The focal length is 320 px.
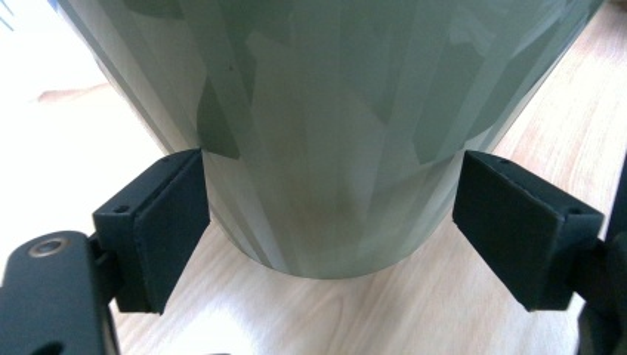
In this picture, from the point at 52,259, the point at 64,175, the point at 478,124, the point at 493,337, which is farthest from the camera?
the point at 64,175

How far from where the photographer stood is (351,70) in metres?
0.074

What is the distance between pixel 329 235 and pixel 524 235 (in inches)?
2.95

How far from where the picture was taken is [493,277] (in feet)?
0.569

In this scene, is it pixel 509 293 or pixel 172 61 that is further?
pixel 509 293

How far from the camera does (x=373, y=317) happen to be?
16.3cm

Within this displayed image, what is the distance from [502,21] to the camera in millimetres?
70

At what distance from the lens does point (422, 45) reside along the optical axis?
2.81 inches

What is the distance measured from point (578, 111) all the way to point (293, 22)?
0.274 m

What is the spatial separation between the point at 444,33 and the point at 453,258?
146 millimetres

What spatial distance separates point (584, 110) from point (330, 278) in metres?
0.236

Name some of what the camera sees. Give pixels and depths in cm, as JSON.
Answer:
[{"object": "bucket", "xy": [326, 133], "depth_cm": 9.0}]

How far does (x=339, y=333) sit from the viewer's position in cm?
15.9

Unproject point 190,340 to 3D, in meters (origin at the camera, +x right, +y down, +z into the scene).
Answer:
(-0.062, 0.082, 0.160)

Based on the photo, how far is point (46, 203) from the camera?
0.218 m

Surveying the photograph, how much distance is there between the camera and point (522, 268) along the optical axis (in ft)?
0.252

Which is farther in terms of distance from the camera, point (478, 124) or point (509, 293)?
point (509, 293)

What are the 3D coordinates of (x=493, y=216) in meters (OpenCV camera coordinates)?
(0.049, 0.011, 0.086)
